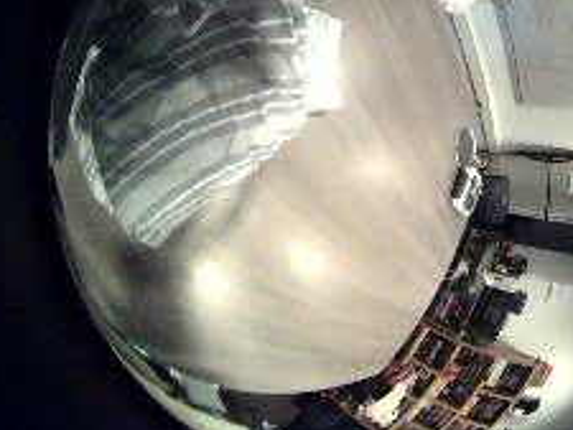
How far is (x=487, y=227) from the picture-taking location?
1324 mm

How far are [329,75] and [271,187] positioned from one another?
0.19 metres

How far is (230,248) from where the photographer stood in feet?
0.95

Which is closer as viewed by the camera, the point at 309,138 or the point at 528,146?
the point at 309,138

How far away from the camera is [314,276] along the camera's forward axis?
13.84 inches

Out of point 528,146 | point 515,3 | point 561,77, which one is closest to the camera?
point 515,3

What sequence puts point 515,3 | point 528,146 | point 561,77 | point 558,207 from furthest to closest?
1. point 528,146
2. point 558,207
3. point 561,77
4. point 515,3

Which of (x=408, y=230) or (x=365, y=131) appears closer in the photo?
(x=365, y=131)

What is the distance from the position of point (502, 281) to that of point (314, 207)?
94.61 inches

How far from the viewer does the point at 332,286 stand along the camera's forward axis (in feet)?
1.23

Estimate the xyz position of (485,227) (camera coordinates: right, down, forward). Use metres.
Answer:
(1.981, 0.344, 1.348)

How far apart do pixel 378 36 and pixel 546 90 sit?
175.7 cm

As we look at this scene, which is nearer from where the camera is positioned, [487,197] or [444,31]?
[444,31]

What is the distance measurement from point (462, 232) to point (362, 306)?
0.56 meters

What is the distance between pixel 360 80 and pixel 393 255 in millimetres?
395

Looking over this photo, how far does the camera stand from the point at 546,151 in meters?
0.58

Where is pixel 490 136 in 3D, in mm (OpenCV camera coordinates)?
(2008, -677, 1056)

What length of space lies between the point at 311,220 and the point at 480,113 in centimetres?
204.9

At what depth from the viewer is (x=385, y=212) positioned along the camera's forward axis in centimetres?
37.0

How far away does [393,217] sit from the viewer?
382mm

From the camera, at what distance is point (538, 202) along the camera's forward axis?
0.70m

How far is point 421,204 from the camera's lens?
16.23 inches

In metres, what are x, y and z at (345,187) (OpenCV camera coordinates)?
(0.095, -0.045, 0.317)
